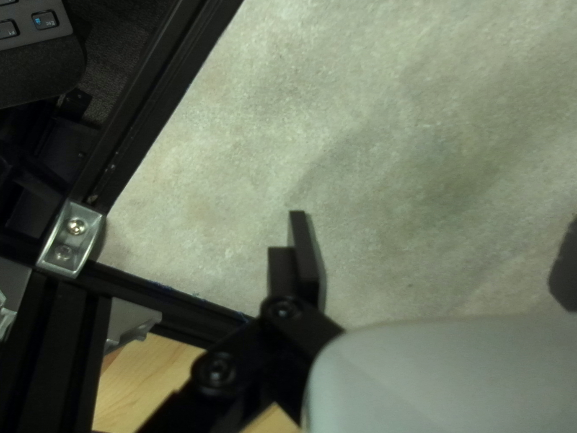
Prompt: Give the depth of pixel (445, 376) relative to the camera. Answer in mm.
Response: 73

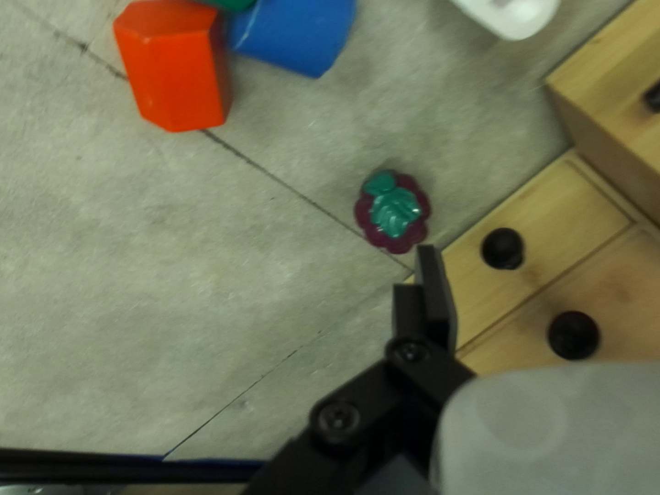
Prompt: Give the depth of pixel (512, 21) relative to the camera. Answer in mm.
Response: 217

